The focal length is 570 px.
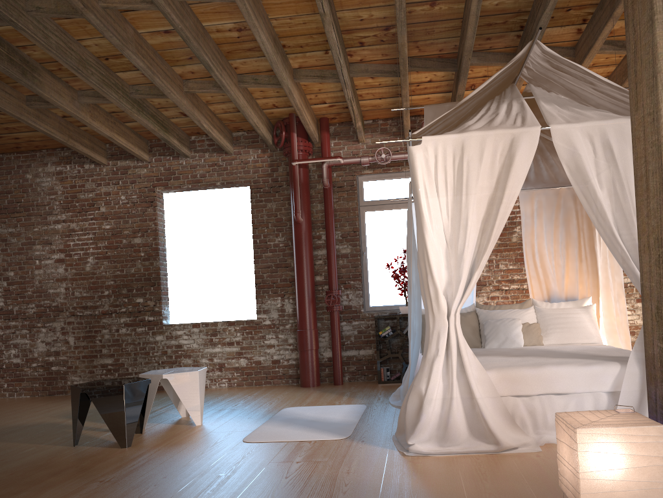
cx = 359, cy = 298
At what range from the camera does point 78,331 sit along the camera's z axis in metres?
7.77

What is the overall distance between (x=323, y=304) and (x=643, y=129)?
5.51 meters

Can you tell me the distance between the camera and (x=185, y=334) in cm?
763

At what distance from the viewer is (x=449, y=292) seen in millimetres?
3881

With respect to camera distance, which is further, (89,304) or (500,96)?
(89,304)

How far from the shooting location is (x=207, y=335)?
760 centimetres

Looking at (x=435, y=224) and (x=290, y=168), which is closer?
(x=435, y=224)

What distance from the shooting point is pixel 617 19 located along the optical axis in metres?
4.73

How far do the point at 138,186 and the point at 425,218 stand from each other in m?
5.30

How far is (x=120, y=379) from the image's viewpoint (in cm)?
479

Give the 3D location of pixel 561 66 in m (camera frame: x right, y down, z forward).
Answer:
(1.37, -1.58, 3.89)

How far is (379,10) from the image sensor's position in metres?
4.90

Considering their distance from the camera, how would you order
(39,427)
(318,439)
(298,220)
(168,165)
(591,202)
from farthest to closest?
(168,165) > (298,220) > (39,427) > (318,439) > (591,202)

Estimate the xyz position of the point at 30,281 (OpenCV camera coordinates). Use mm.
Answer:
(-4525, -230, 7848)

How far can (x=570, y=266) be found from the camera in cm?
592

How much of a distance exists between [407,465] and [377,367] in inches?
142

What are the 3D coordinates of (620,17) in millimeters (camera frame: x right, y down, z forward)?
(2369, -2565, 5216)

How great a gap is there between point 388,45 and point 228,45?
1.50m

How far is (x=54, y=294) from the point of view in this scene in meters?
7.82

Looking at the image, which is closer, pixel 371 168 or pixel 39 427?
pixel 39 427

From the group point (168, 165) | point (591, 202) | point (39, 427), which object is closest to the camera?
point (591, 202)

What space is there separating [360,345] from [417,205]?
3.79 m

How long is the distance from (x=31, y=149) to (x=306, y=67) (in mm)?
4406
